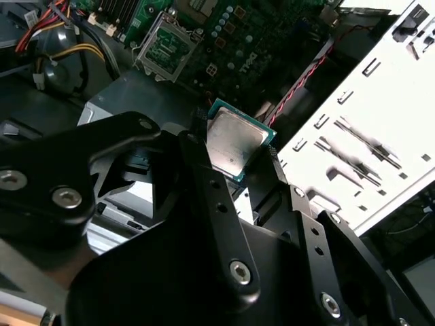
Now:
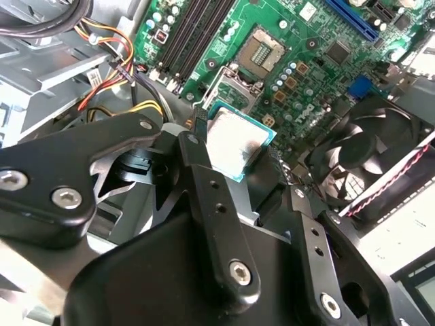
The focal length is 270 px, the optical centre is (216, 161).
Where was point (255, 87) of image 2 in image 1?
[196, 34]
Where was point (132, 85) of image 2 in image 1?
[77, 33]
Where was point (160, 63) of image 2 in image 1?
[100, 8]
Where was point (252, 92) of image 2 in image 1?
[193, 38]
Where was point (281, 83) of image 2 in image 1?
[219, 28]
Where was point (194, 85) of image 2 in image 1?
[136, 32]
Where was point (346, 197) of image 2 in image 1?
hidden
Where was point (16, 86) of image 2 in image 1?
out of view
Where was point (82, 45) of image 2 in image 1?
out of view
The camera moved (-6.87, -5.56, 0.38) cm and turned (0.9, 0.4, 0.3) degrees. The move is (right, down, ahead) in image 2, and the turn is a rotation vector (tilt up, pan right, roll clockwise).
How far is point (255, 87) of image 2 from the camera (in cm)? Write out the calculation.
Same point in image 1: (196, 34)
Lens distortion: small
With the camera's turn undone = (196, 34) rotated by (-0.9, -0.4, -0.3) degrees = (194, 39)
Disparity in x = 194 − 255 = -61 px
Pixels from centre = 194 − 216 = -22 px
Depth = (focal length × move right − pixels from centre × move ahead) / disparity = (270 × (-6.87) − (-22) × 0.38) / (-61) = (-1854.9 − (-8.36)) / (-61) = -1846.54 / (-61) = 30.3 cm
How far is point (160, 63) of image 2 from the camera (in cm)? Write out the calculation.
Same point in image 1: (100, 8)
Lens distortion: small
With the camera's turn undone = (100, 8) rotated by (-0.9, -0.4, -0.3) degrees = (98, 14)
Disparity in x = 98 − 160 = -62 px
Pixels from centre = 98 − 216 = -118 px
Depth = (focal length × move right − pixels from centre × move ahead) / disparity = (270 × (-6.87) − (-118) × 0.38) / (-62) = (-1854.9 − (-44.84)) / (-62) = -1810.06 / (-62) = 29.2 cm
